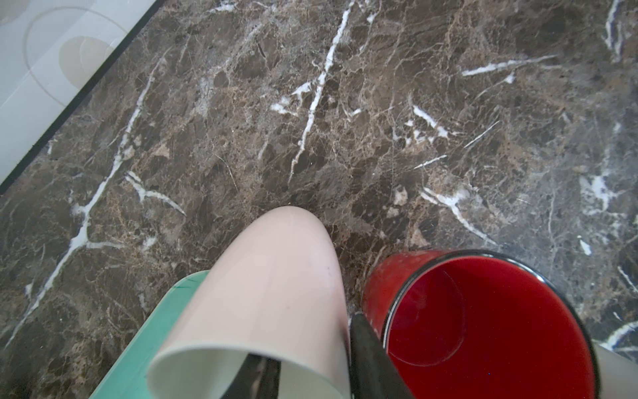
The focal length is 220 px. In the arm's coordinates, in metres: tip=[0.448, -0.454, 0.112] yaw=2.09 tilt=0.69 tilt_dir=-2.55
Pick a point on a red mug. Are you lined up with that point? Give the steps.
Red mug: pixel (479, 331)
Spot straight below the gripper: (316, 325)
Error right in the image ~ 0.105 m
Error up in the image ~ -0.021 m
Image right, in the arm's axes = (cos(yaw), sin(yaw)) = (cos(2.09), sin(2.09)) = (-0.496, 0.868)
Image up, in the arm's axes = (-sin(yaw), cos(yaw)) = (-0.868, -0.496)
Move = error right * image right + error up * image up = 0.105 * (-0.496, 0.868) + (-0.021) * (-0.868, -0.496) = (-0.034, 0.102) m
Target = tip + move = (0.448, -0.454) + (-0.034, 0.102) = (0.414, -0.352) m
Length of the move = sqrt((-0.034)**2 + 0.102**2) = 0.108 m
Lined up (within 0.02 m)? 0.108 >= 0.02, so no
